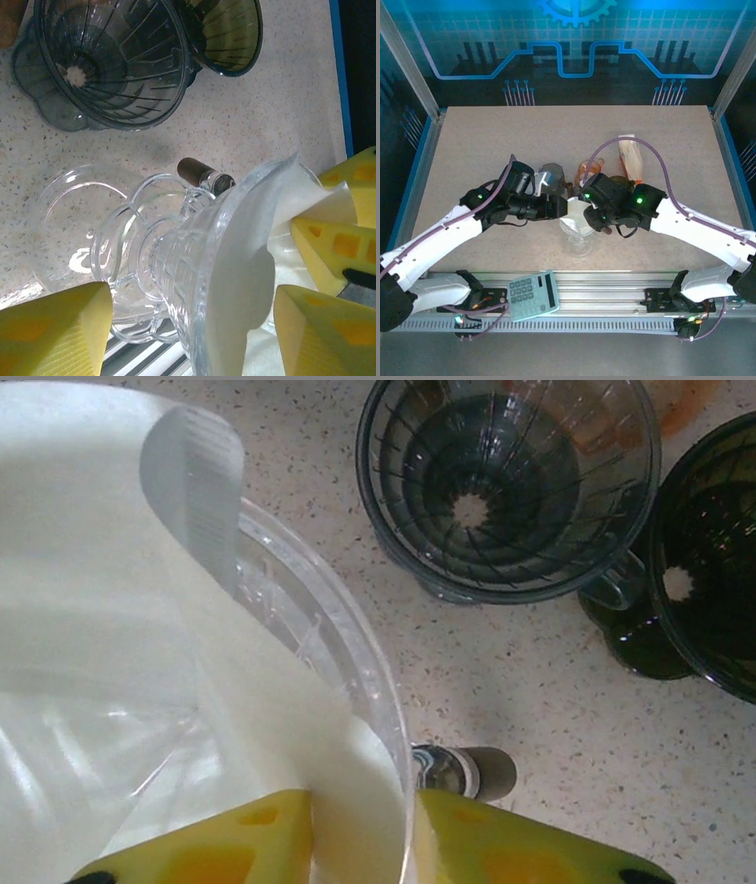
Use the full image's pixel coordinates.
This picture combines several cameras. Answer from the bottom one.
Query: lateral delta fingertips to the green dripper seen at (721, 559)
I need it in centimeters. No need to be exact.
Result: Right: 17 cm.
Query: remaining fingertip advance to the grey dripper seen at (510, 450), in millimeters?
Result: 175 mm.
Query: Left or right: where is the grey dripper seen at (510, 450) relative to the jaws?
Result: Right.
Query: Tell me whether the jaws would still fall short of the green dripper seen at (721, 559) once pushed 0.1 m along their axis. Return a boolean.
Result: True
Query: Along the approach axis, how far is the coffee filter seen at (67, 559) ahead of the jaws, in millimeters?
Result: 22 mm.
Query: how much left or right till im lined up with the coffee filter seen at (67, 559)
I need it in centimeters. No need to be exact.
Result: Left: 5 cm.
